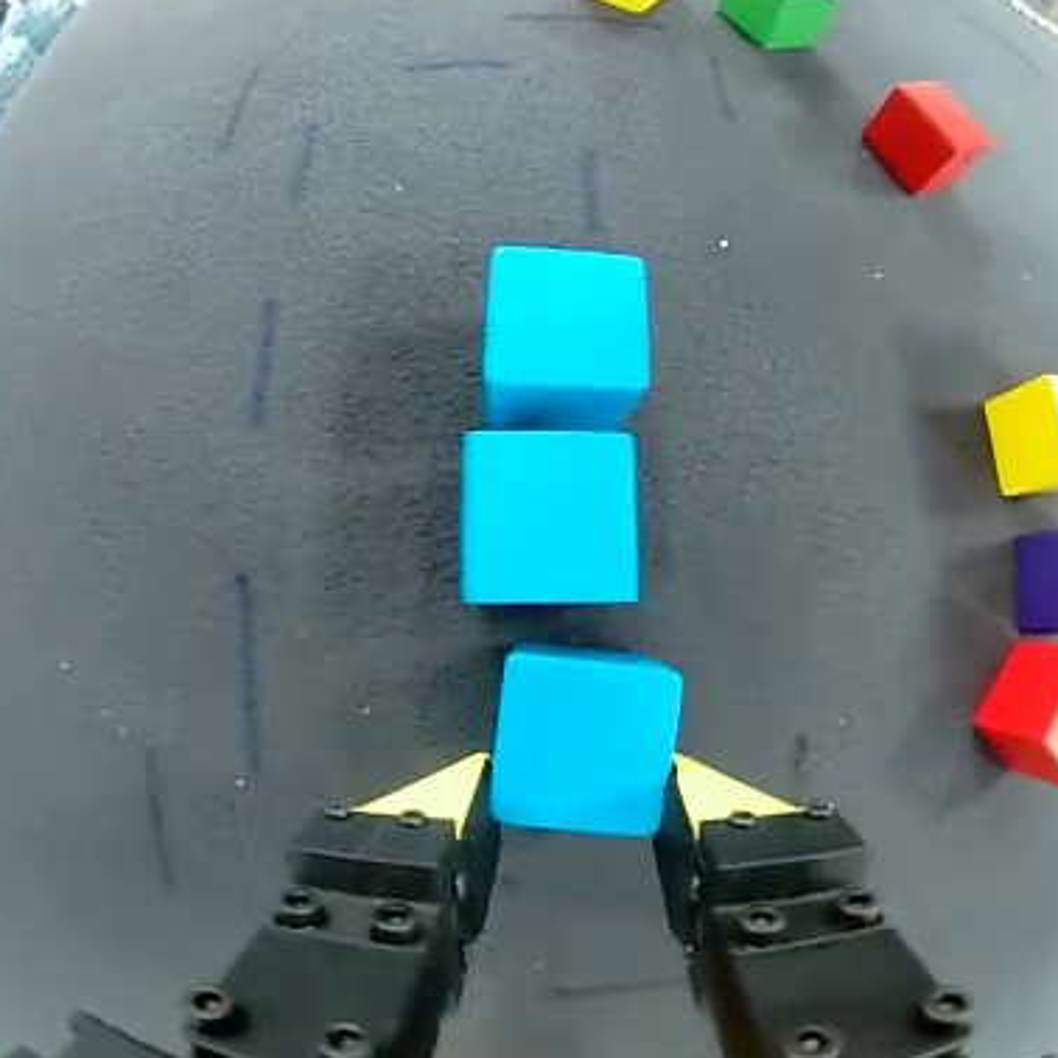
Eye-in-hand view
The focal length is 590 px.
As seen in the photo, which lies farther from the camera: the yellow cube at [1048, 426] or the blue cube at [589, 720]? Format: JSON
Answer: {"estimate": "yellow cube"}
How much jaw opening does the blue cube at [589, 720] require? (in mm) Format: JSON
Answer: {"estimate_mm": 30}
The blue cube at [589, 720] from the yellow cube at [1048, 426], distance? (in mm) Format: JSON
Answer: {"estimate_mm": 146}
